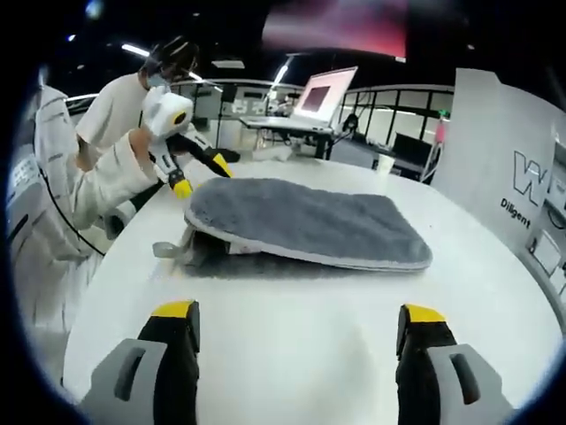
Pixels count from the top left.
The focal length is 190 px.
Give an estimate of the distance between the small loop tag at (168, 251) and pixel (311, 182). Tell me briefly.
~36.4 centimetres
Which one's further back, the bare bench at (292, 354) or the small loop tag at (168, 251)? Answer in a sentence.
The small loop tag lies farther out.
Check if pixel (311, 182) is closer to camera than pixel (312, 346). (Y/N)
N.
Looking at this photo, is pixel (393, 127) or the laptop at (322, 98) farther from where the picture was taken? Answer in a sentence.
My answer is pixel (393, 127).
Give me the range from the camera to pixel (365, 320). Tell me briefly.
Looks like 15.1 centimetres.
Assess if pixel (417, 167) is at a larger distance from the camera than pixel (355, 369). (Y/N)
Y.
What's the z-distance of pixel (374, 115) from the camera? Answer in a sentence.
It's 419.7 centimetres away.
